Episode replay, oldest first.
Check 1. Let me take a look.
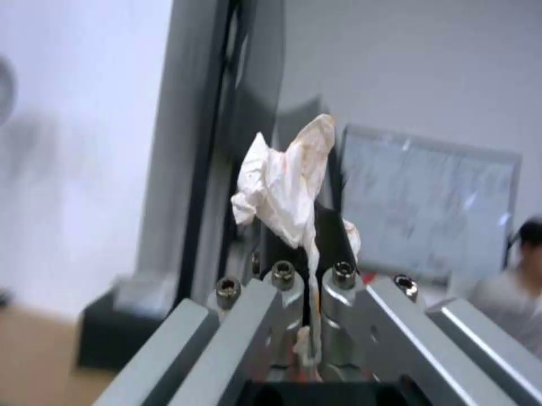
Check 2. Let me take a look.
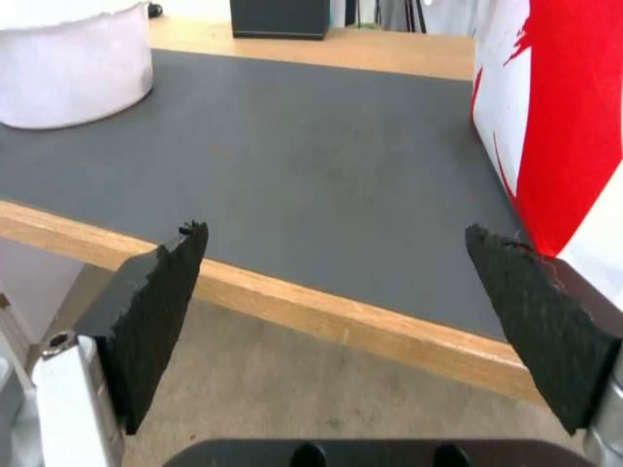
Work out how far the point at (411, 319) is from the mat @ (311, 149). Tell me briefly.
Around 19.0 cm, point to point.
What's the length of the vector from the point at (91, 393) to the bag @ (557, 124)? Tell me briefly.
Somewhere around 25.7 cm.
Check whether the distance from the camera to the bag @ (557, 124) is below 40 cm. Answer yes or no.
Yes.
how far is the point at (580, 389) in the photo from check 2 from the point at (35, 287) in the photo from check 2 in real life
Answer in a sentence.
My estimate is 152.8 cm.
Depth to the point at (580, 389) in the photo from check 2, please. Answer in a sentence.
That's 8.1 cm.
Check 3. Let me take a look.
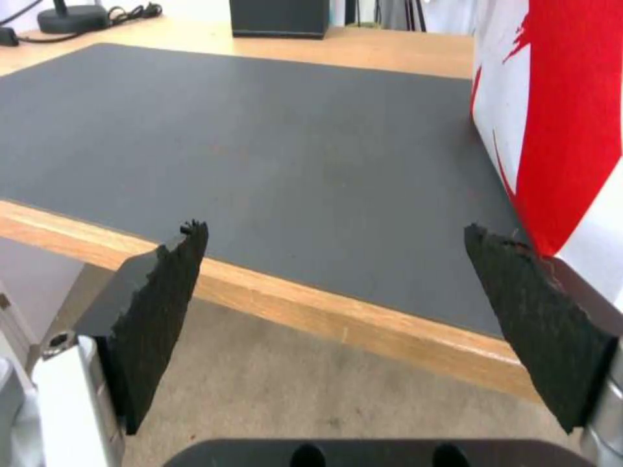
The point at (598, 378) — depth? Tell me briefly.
Looks like 7.8 cm.
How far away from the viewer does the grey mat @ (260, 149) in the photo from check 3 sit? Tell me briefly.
About 35.0 cm.
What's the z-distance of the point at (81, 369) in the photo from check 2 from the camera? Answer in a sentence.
The point at (81, 369) in the photo from check 2 sits about 6.8 cm away.
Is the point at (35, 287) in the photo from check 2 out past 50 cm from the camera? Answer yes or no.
Yes.
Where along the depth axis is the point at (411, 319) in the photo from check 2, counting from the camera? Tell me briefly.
21.8 cm, roughly.
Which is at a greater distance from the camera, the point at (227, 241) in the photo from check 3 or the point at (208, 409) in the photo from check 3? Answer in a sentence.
The point at (208, 409) in the photo from check 3 is deeper.
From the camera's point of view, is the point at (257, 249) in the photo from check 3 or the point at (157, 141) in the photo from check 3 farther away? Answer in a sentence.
My answer is the point at (157, 141) in the photo from check 3.
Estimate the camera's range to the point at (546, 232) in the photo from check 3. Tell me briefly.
Maybe 20.5 cm.
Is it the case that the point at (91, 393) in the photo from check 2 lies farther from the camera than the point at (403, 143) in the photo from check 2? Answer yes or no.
No.
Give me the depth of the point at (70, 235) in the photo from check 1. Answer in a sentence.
I'd say 72.3 cm.
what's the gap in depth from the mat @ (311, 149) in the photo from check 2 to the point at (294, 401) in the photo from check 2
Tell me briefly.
Around 64.2 cm deeper.
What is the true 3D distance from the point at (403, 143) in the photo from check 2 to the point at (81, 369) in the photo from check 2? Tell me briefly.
Approximately 35.4 cm.
